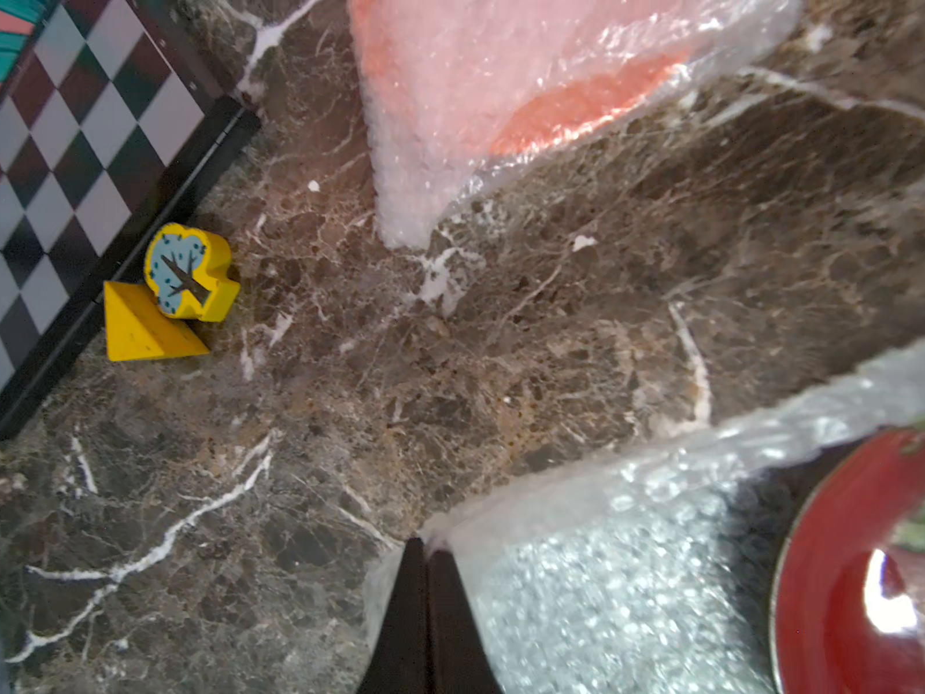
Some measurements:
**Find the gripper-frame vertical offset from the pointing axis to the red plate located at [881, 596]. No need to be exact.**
down 37 mm

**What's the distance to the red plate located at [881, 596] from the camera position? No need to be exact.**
124 mm

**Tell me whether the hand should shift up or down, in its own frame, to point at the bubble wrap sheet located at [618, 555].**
down

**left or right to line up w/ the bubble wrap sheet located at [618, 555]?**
right

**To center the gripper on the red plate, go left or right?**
right

